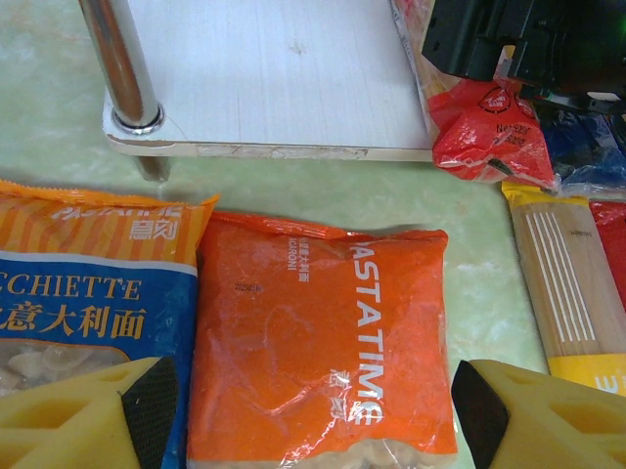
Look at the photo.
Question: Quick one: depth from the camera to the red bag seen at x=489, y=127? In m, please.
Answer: 0.245 m.

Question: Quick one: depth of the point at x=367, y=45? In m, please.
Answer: 0.310 m.

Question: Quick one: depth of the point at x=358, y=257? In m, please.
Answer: 0.251 m.

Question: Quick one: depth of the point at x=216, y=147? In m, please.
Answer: 0.247 m.

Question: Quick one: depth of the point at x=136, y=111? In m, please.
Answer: 0.223 m.

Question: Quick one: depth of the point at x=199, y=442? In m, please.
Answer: 0.196 m.

